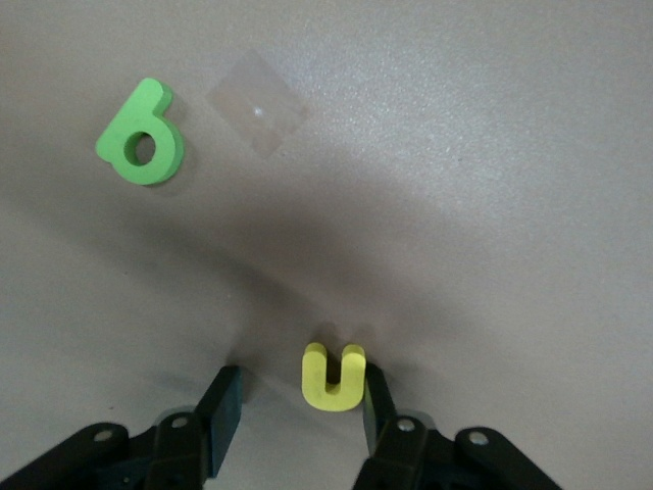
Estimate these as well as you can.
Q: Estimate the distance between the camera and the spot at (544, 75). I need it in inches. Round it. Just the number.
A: 5
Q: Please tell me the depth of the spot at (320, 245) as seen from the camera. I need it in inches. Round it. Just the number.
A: 6
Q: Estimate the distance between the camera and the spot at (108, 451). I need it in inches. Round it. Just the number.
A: 4
